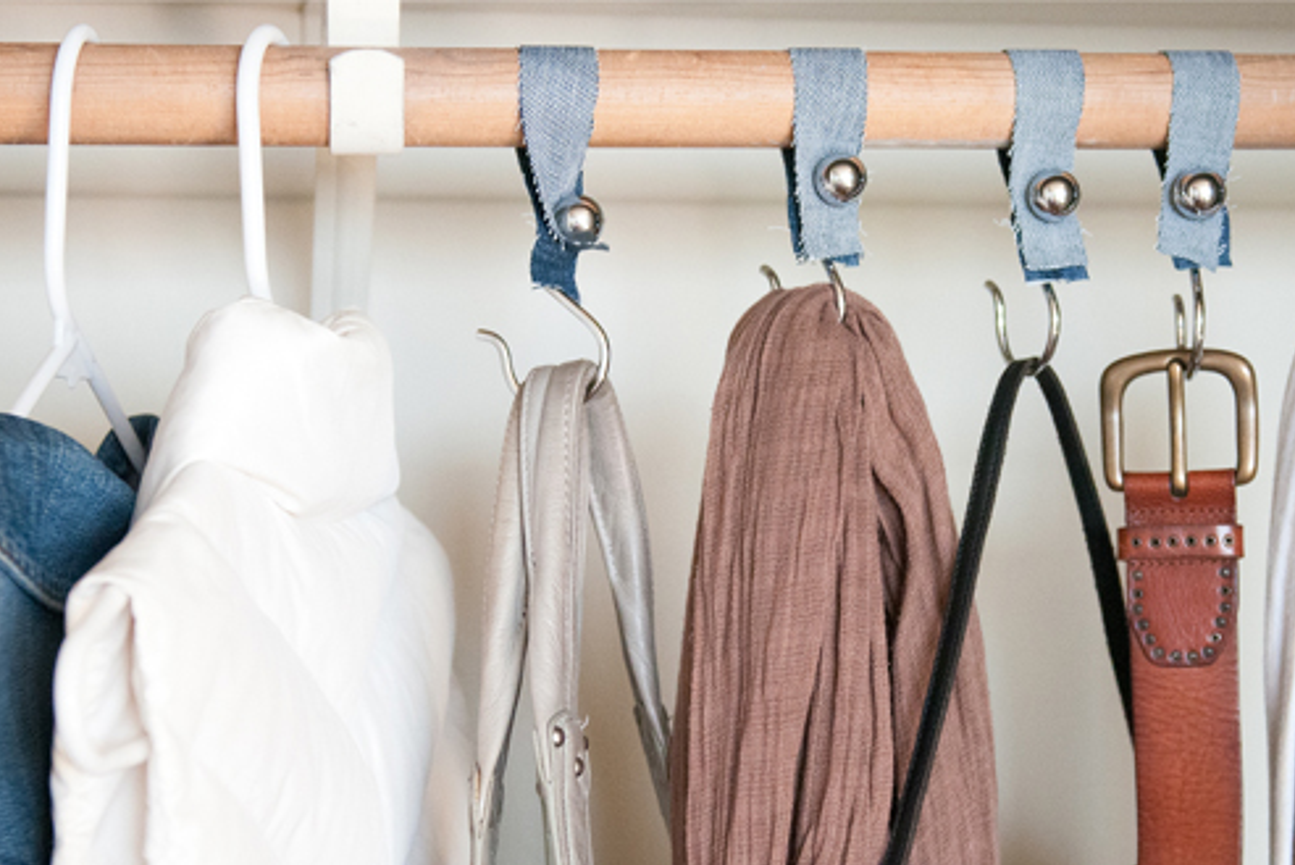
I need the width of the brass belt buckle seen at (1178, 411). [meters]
Around 0.053 m.

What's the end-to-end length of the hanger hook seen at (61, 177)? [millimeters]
Around 102 mm.

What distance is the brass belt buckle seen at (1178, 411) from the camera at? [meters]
Around 0.729 m.

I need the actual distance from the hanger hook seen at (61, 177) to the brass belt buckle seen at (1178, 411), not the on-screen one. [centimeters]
Around 38.0 cm.

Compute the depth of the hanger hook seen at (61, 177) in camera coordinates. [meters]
Around 0.667 m.

